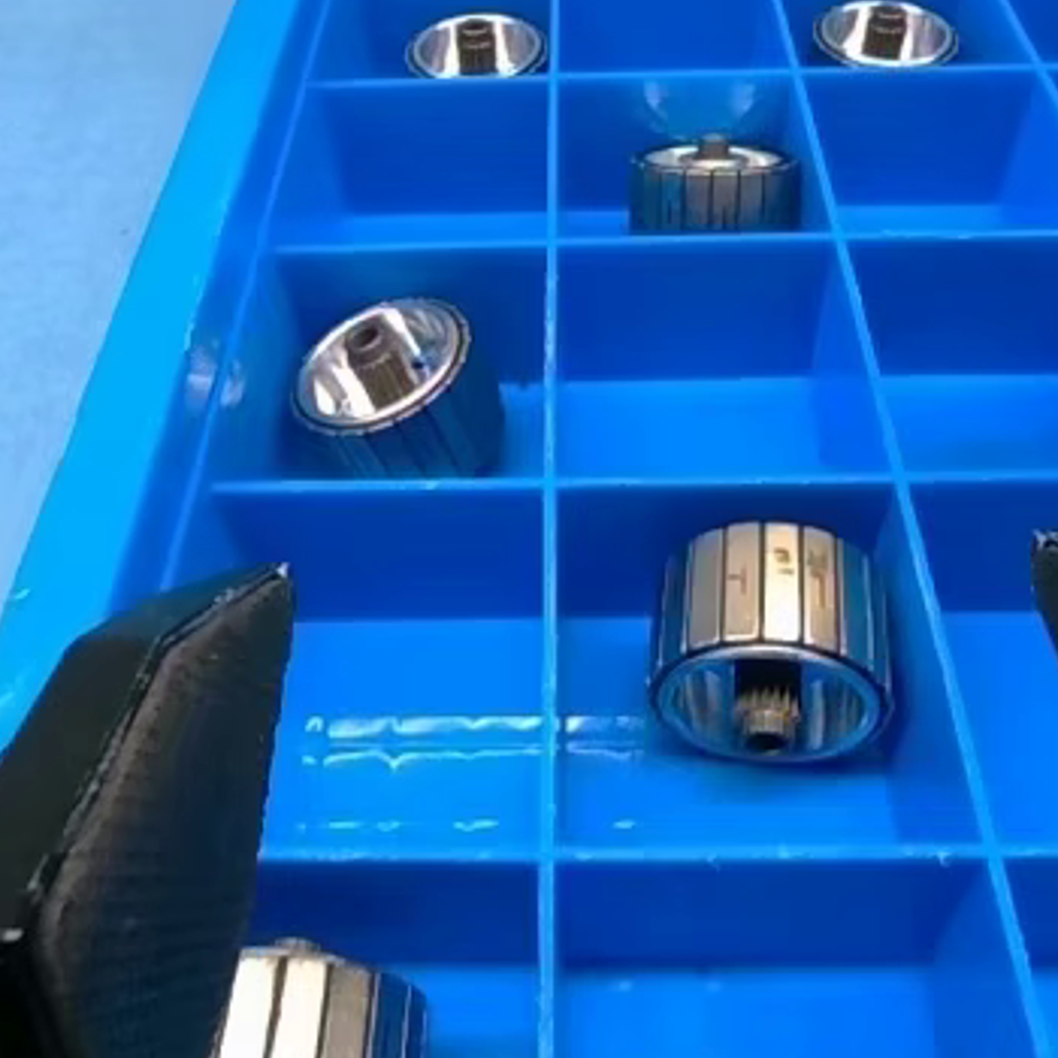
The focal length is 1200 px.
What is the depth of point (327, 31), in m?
0.252
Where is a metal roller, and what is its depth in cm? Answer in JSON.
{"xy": [772, 627], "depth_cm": 15.6}
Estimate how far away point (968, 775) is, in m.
0.140
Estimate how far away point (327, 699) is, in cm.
18.7
